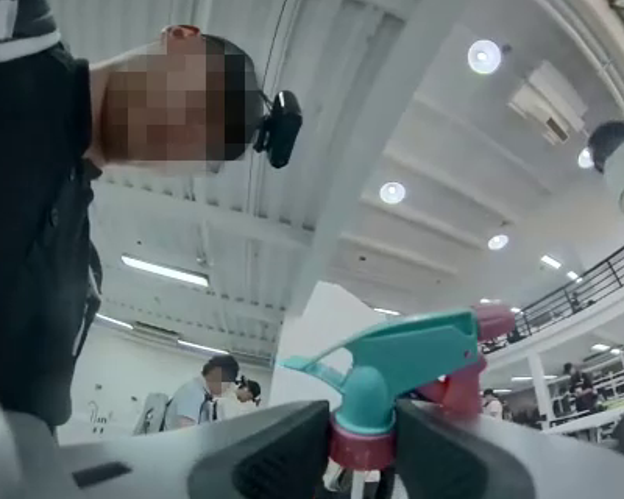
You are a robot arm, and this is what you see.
Between the spot at <501, 148> and the spot at <320, 145>, the one closer to the camera is the spot at <320, 145>.
The camera sees the spot at <506, 378> at a depth of 438 centimetres.
The z-distance from the camera to the spot at <164, 290> is 392 centimetres.
